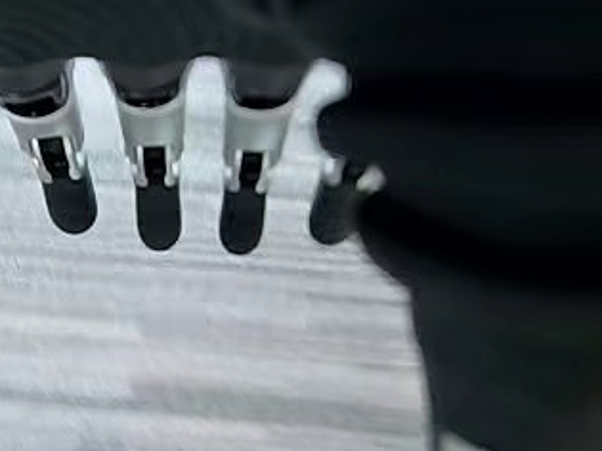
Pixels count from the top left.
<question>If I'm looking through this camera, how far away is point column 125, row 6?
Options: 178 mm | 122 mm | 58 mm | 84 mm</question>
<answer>84 mm</answer>
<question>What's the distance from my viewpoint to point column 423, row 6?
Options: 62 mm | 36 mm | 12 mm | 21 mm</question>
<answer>62 mm</answer>
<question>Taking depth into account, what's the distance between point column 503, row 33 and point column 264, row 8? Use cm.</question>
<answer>2.8 cm</answer>
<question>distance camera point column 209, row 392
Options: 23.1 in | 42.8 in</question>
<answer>23.1 in</answer>
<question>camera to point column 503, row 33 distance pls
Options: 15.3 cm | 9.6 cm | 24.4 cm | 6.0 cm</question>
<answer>6.0 cm</answer>
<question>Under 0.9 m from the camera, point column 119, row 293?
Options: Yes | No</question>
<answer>Yes</answer>
